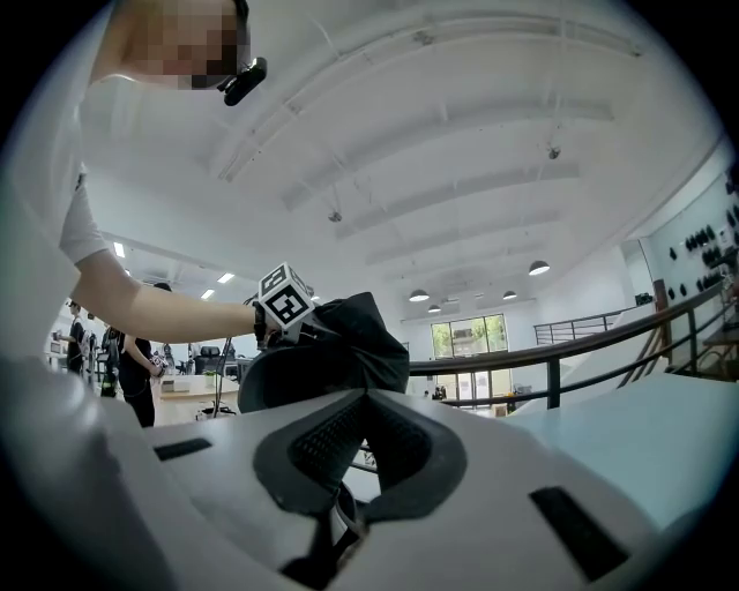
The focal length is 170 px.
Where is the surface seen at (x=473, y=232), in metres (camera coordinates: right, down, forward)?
(2.630, -1.686, 3.854)

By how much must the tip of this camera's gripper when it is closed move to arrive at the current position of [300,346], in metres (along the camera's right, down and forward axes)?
(-0.131, 0.043, 0.224)

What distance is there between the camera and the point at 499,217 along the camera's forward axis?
3.34 meters

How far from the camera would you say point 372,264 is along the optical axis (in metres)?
5.13

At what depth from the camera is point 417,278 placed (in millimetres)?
5998

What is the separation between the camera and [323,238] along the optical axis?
380.8 cm

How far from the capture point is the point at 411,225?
3830mm

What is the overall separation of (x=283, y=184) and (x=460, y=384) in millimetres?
8677

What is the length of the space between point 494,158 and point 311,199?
3.17m

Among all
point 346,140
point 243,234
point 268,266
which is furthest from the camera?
point 268,266

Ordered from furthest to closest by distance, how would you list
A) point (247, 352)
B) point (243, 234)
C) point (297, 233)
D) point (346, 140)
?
1. point (247, 352)
2. point (297, 233)
3. point (243, 234)
4. point (346, 140)

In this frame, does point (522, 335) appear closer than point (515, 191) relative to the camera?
No

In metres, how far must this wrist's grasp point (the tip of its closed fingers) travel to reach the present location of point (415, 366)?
0.90

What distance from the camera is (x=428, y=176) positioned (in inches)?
100.03

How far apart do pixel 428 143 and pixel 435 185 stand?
104.2 cm

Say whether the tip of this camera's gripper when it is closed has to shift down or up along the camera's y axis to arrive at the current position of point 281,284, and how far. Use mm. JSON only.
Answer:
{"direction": "up", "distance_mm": 76}

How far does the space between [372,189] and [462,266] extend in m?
3.70

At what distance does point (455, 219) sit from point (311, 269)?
11.159 feet

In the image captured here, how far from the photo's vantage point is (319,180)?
2.38 m

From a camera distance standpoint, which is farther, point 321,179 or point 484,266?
point 484,266

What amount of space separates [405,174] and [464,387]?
7812mm

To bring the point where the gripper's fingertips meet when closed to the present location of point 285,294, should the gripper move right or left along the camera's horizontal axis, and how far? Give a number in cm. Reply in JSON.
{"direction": "left", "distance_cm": 12.6}

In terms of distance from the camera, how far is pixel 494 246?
428.5cm

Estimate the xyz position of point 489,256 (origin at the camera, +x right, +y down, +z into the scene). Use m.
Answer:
(3.600, -1.286, 4.583)

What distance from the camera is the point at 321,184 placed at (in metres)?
2.39

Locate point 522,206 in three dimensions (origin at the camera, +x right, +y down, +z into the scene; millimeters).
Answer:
(3425, -2096, 2880)

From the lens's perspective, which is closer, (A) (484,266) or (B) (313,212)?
(B) (313,212)
